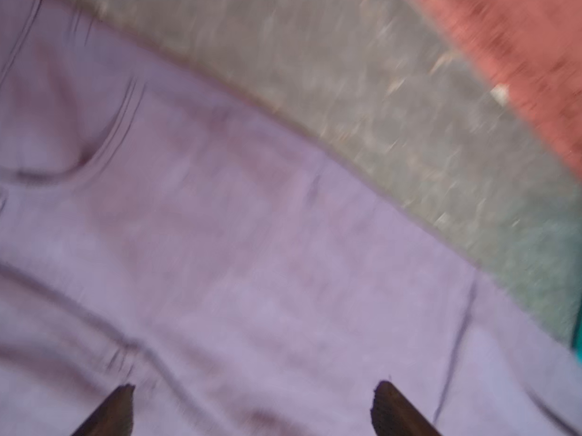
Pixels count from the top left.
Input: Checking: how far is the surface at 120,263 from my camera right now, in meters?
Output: 0.207 meters.
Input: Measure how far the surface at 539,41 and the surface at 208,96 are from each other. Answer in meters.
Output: 0.357 meters.
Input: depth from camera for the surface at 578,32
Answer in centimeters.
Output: 34.5 centimeters.
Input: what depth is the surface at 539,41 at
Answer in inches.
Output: 14.5 inches.
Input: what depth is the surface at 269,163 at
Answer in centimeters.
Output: 26.3 centimeters.
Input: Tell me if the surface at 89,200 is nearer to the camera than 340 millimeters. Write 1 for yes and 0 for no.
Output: 1
